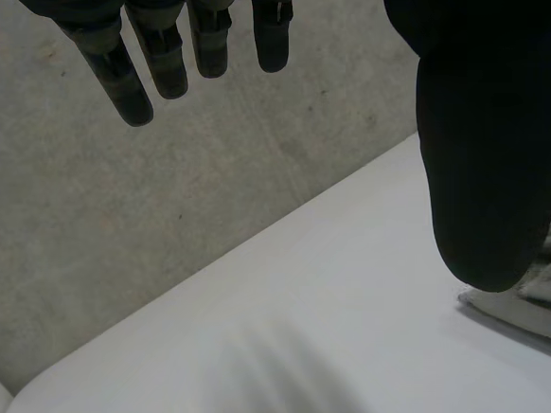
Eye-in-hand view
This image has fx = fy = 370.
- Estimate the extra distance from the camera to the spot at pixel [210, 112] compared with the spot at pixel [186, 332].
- around 158 mm
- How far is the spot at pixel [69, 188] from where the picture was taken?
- around 582 mm
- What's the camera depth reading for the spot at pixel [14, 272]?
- around 569 mm
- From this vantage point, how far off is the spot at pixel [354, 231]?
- around 512 mm
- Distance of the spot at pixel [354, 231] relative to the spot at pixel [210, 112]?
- around 323 mm
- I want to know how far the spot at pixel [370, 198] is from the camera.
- around 586 mm
